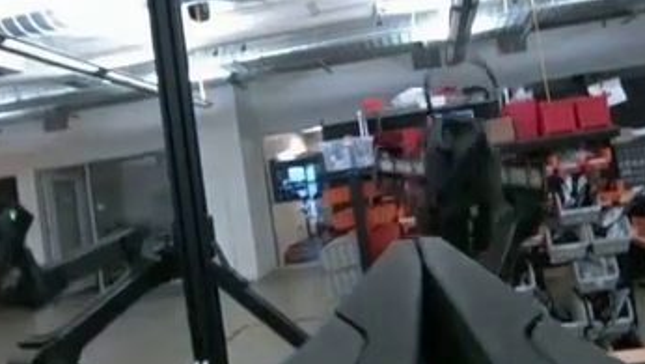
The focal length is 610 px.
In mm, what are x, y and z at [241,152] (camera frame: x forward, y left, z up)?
(5539, 731, 278)

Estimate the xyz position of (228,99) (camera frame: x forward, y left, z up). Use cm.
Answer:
(561.1, 86.5, 76.7)

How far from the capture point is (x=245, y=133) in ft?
18.17

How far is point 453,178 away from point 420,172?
0.151 ft

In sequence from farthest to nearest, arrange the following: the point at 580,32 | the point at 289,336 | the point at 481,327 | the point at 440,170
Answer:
the point at 580,32, the point at 289,336, the point at 440,170, the point at 481,327

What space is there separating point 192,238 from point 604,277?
191.0 centimetres

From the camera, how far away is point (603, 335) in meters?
2.24

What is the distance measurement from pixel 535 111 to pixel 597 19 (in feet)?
9.94

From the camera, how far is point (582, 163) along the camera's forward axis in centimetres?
227.6

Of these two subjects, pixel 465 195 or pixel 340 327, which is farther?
pixel 465 195

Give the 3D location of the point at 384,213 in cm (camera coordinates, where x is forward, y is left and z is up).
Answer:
(289.4, -30.7, -15.1)

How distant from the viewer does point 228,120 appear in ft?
18.35

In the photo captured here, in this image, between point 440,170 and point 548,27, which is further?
point 548,27

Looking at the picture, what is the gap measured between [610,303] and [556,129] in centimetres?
70.5

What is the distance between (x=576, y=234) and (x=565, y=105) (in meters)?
0.52

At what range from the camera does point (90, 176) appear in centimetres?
534.3

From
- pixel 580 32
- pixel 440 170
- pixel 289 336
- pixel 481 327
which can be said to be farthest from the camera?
pixel 580 32

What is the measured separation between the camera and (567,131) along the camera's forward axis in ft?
7.70

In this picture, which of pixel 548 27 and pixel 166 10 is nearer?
pixel 166 10

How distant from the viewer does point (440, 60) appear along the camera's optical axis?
16.923 ft

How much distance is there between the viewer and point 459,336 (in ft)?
0.25

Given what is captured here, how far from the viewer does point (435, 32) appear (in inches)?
198.53
